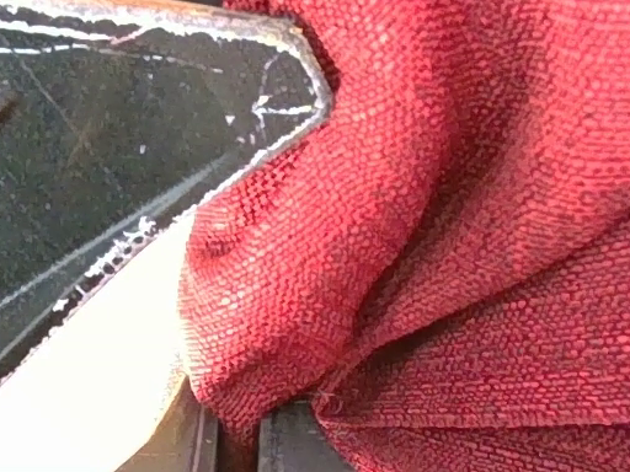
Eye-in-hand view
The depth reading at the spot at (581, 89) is 9cm.
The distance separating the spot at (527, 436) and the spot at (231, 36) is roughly 7cm.
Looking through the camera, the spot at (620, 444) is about 11cm away.
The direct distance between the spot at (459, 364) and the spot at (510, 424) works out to 1cm.
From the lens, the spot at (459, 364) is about 12cm away.
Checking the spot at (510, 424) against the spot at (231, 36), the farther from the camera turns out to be the spot at (510, 424).
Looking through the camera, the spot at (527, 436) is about 12cm away.
